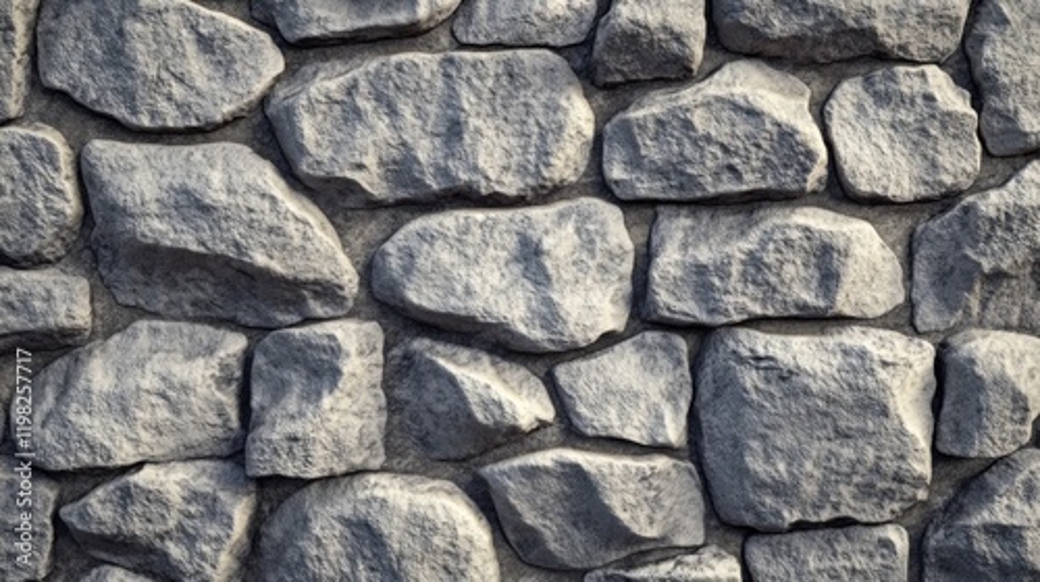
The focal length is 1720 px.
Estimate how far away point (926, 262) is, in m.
1.959
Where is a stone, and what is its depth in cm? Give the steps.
Position in the image: (433, 121)
Opposite edges: (275, 129), (591, 121)
Size in pixels = sqrt((591 - 275)**2 + (129 - 121)**2) = 316 px
Physical size ~ 35.0 cm
Distance = focal length * physical size / size in pixels = 1720 * 35.0 / 316 = 190.5 cm
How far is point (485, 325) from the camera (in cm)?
189.3
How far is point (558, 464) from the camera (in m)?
1.905
